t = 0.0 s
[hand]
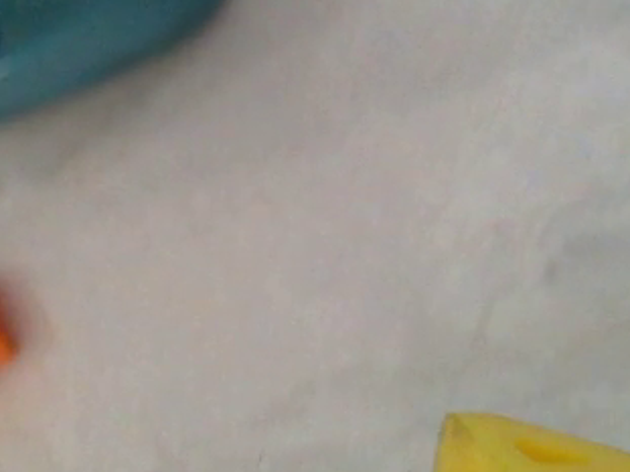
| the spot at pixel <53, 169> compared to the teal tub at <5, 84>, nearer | The teal tub at <5, 84>. |
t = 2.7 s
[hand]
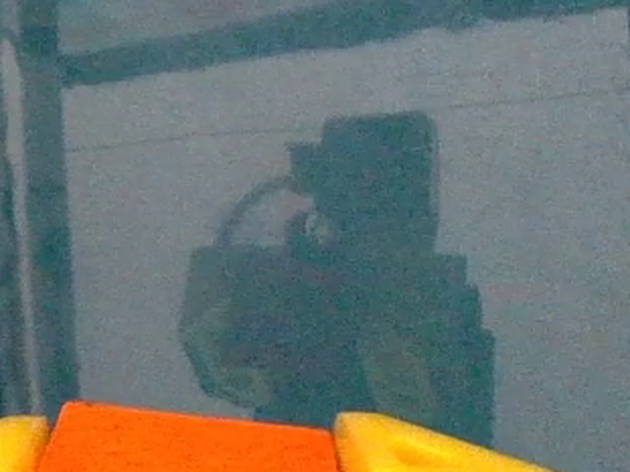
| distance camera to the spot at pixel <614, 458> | 16.4cm. |
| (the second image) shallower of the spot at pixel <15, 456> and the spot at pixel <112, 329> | The spot at pixel <15, 456>. |
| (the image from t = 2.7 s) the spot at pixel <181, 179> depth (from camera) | 15.9cm. |
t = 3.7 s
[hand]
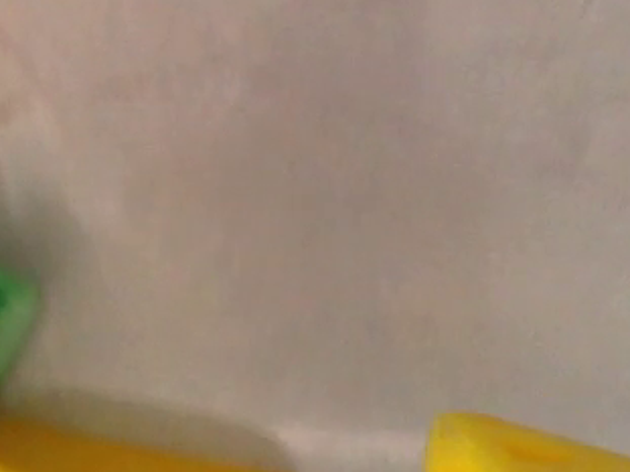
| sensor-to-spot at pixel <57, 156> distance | 14.5cm. |
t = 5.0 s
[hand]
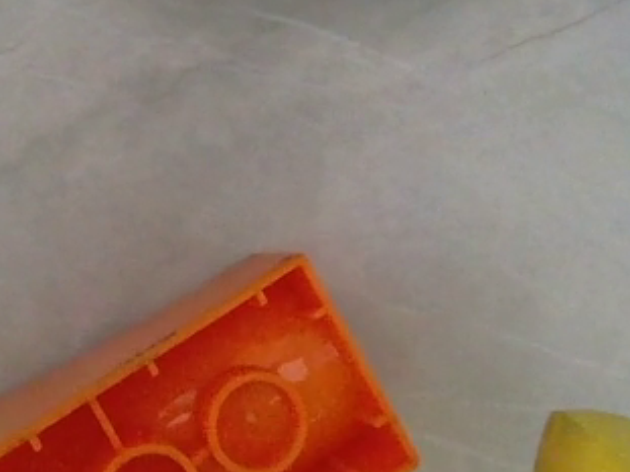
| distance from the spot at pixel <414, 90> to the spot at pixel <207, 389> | 5.2cm. |
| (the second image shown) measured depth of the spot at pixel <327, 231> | 15.9cm. |
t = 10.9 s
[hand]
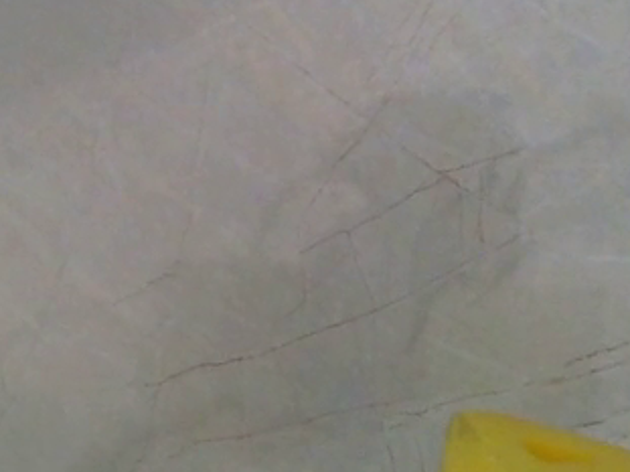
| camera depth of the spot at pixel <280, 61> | 13.3cm. |
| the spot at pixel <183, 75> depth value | 13.5cm. |
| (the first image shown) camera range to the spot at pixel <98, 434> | 25.3cm. |
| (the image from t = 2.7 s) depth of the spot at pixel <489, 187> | 15.8cm. |
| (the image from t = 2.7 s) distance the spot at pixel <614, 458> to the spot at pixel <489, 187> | 5.5cm. |
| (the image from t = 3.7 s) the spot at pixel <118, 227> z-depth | 14.8cm. |
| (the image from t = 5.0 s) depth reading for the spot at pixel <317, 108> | 11.7cm. |
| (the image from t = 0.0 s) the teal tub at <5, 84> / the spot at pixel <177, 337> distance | 9.2cm. |
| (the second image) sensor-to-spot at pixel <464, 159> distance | 15.7cm. |
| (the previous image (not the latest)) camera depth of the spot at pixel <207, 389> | 10.2cm. |
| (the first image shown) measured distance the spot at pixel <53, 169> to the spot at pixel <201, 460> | 10.7cm. |
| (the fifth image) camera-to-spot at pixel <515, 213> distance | 13.1cm. |
